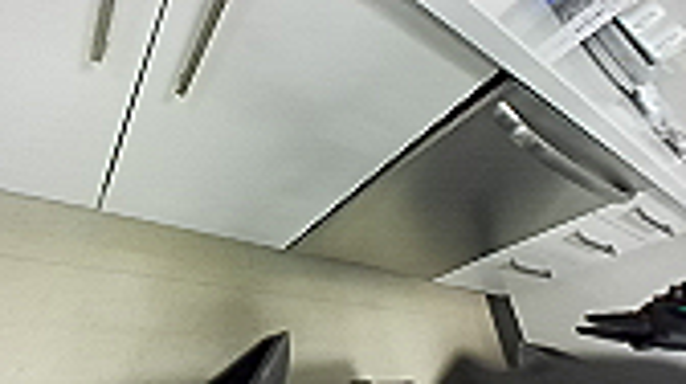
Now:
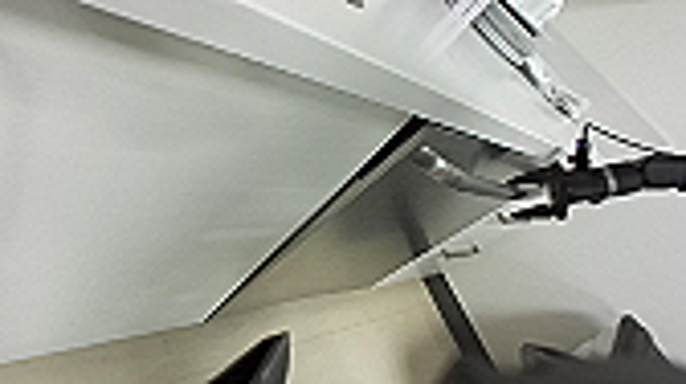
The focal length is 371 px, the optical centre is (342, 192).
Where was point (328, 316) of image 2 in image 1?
[386, 293]
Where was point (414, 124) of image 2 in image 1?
[499, 77]
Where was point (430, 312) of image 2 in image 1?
[486, 330]
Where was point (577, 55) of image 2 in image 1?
out of view
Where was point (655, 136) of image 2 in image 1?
out of view
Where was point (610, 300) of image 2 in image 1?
out of view
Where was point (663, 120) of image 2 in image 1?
out of view
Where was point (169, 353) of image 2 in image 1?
[251, 267]
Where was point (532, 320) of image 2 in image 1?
hidden
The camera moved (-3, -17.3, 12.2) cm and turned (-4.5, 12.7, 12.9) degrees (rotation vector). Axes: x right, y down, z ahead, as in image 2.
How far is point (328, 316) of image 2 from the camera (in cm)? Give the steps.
In image 1: (386, 293)
Lens distortion: small
With the camera's turn undone = (386, 293) rotated by (4.5, -12.7, -12.9) degrees = (322, 259)
Disparity in y = 259 - 316 = -57 px
Pixels from centre = 259 - 192 = 67 px
Depth = (focal length × move down - pixels from centre × move ahead) / disparity = (371 × (-17.3) - 67 × 12.2) / (-57) = (-6418.3 - 817.4) / (-57) = -7235.7 / (-57) = 126.9 cm
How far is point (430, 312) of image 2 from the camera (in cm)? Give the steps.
In image 1: (486, 330)
Lens distortion: small
With the camera's turn undone = (486, 330) rotated by (4.5, -12.7, -12.9) degrees = (417, 267)
Disparity in y = 267 - 312 = -45 px
Pixels from centre = 267 - 192 = 75 px
Depth = (focal length × move down - pixels from centre × move ahead) / disparity = (371 × (-17.3) - 75 × 12.2) / (-45) = (-6418.3 - 915) / (-45) = -7333.3 / (-45) = 163.0 cm
